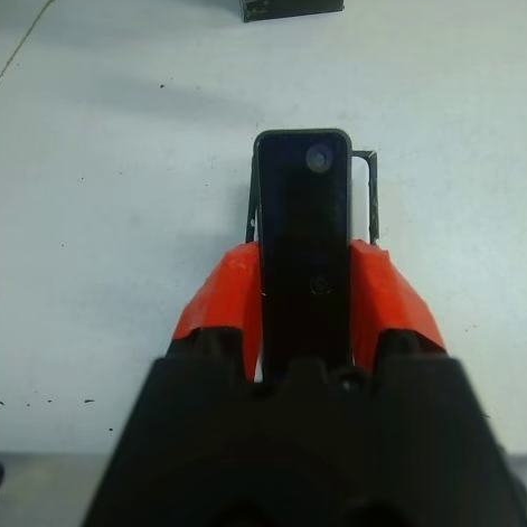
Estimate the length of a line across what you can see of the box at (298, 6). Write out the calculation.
Actual size ≈ 5.2 cm
Endpoints: (242, 6), (342, 6)
Size in pixels = 342 - 242 = 100 px
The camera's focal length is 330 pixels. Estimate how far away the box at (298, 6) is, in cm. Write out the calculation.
Distance = focal length * actual size / size in pixels = 330 * 5.2 / 100 = 17.2 cm
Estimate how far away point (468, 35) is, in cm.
16.9
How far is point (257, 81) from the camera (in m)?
0.16
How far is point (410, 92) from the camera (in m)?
0.16
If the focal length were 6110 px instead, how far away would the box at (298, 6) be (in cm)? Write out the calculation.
Distance = focal length * actual size / size in pixels = 6110 * 5.2 / 100 = 317.7 cm
